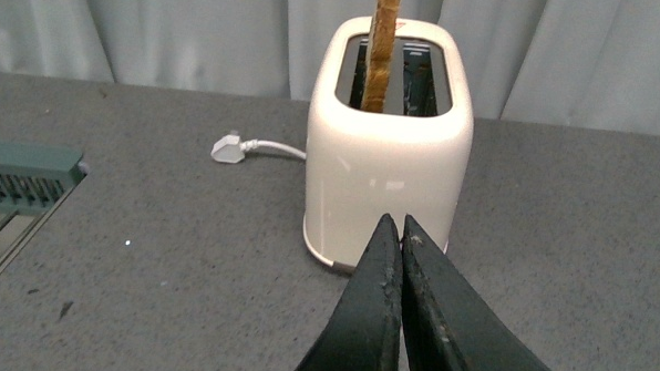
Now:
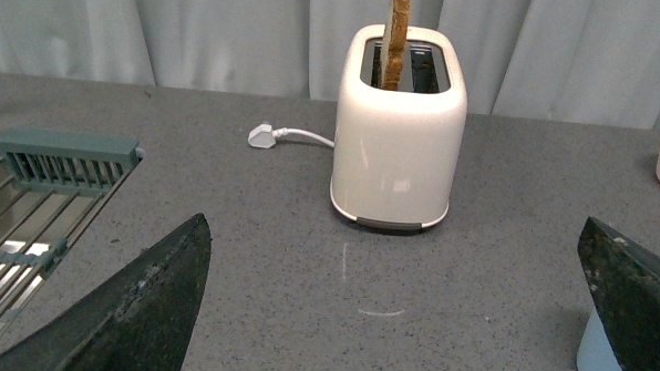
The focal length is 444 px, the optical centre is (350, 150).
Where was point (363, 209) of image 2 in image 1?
[342, 253]
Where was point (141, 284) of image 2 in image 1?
on the gripper
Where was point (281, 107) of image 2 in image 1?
[256, 110]
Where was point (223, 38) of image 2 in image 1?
[188, 28]
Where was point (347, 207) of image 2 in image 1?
[322, 249]
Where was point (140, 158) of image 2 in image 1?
[84, 174]
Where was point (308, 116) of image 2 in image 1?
[287, 121]
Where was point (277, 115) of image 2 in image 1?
[250, 120]
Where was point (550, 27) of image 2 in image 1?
[574, 19]
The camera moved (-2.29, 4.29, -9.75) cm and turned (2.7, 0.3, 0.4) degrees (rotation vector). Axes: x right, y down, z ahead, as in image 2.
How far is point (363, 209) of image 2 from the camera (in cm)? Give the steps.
Match in image 1: (342, 253)
Lens distortion: small
Corrected for the turn = (342, 253) rotated by (-2.7, -0.3, -0.4) degrees = (340, 275)
Shift in y = 275 - 209 = 66 px
Pixels from centre = 275 - 150 = 125 px
Depth = (focal length × move down - pixels from centre × move ahead) / shift = (444 × 4.29 - 125 × (-9.75)) / 66 = (1904.76 - (-1218.75)) / 66 = 3123.51 / 66 = 47.3 cm
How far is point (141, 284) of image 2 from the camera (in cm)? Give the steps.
Match in image 1: it moves with the camera, so can't triangulate
Depth ≈ 7.4 cm
